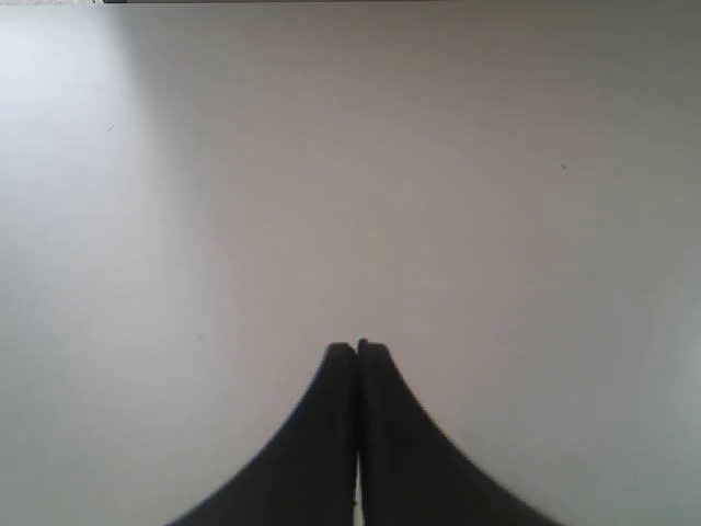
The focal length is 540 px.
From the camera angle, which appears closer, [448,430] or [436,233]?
[448,430]

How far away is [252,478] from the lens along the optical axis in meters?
0.069

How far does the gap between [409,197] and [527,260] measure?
8.7 cm

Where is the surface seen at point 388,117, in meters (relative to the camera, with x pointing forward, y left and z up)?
(0.442, -0.032, 0.099)

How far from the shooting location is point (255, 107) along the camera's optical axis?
0.458 m

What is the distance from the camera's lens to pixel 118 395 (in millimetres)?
243

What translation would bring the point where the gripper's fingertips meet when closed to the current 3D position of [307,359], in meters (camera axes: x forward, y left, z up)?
(0.138, 0.022, -0.026)

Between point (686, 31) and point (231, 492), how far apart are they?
653 mm

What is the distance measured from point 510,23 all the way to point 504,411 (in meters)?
0.474

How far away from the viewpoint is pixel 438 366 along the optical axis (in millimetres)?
255

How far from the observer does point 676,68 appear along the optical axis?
493 millimetres

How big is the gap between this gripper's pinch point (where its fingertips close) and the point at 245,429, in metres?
0.129

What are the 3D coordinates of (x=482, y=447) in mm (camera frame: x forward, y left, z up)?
(224, -55, -86)

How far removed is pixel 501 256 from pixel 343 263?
91mm

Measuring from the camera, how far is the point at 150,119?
0.443m

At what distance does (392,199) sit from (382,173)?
0.103 feet

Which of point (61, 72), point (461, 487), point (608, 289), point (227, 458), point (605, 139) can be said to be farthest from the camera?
point (61, 72)

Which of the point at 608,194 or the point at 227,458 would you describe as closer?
the point at 227,458

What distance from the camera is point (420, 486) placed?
0.218ft

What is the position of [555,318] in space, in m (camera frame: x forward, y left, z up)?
(0.277, -0.106, -0.041)

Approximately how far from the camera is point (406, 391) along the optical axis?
0.092 metres

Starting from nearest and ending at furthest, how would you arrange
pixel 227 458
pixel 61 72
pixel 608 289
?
pixel 227 458
pixel 608 289
pixel 61 72

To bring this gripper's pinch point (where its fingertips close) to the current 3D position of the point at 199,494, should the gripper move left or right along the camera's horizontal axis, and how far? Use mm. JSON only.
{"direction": "left", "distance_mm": 59}

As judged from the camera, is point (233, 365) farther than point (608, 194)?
No

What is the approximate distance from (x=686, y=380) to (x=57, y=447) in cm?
27.5

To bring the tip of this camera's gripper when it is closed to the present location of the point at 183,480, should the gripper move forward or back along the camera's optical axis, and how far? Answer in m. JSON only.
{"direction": "forward", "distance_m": 0.093}

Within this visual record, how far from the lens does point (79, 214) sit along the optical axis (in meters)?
0.347
